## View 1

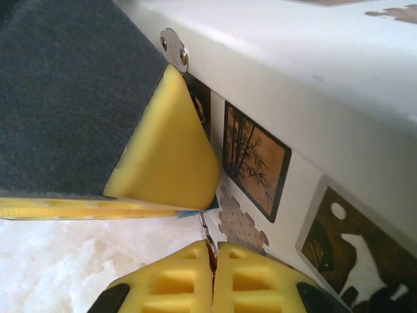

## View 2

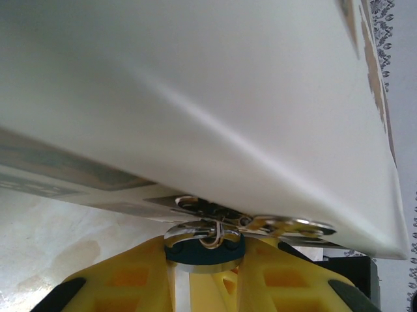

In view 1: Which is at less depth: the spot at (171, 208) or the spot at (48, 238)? The spot at (171, 208)
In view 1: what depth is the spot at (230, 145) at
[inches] 3.1 inches
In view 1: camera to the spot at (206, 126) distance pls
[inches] 3.4 inches
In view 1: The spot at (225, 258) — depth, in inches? 3.1 inches
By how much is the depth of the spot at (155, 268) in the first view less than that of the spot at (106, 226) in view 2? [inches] 2.9 inches
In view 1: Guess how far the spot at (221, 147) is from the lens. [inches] 3.3 inches
